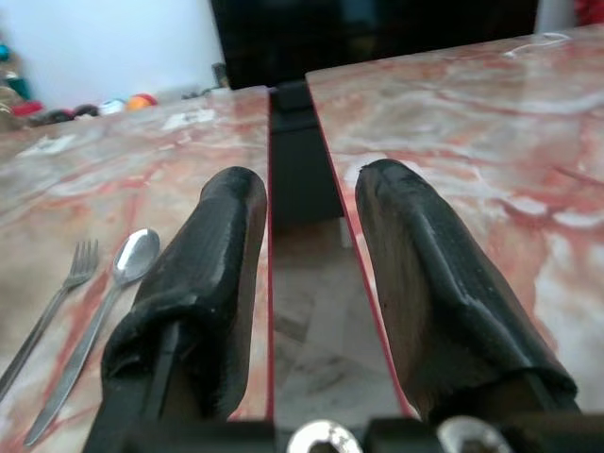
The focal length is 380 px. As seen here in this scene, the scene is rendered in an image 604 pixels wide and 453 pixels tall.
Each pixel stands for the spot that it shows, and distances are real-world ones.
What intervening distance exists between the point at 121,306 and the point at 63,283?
7.6cm

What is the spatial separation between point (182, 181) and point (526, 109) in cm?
44.3

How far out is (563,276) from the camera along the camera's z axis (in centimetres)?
22.6

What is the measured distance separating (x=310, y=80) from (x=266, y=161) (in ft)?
1.34

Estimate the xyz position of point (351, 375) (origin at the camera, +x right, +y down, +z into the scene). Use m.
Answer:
(0.131, 0.398, 0.961)

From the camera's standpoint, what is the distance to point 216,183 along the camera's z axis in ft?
0.29

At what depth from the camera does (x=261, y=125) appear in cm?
63.8

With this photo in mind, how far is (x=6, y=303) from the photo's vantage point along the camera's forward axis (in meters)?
0.30

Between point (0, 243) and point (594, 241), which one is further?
point (0, 243)

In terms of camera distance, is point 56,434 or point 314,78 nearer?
point 56,434

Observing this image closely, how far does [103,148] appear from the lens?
2.200 ft

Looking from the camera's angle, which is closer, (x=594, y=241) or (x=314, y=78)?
(x=594, y=241)

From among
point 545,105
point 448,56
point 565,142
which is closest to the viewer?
point 565,142

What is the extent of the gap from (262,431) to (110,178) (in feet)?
1.79

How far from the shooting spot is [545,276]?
22.9 cm

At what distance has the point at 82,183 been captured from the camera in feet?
1.72

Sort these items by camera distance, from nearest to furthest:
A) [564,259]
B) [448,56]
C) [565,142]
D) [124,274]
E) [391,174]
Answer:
[391,174] < [564,259] < [124,274] < [565,142] < [448,56]

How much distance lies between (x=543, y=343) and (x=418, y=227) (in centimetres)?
3.0

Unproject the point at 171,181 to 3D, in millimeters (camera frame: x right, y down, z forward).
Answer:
(-162, -47, 478)

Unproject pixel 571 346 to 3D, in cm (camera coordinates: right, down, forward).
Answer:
(13.5, 6.4, 18.6)

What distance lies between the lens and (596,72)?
0.57 meters

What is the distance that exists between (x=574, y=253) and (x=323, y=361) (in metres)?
0.86

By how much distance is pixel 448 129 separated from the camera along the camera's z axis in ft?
1.50
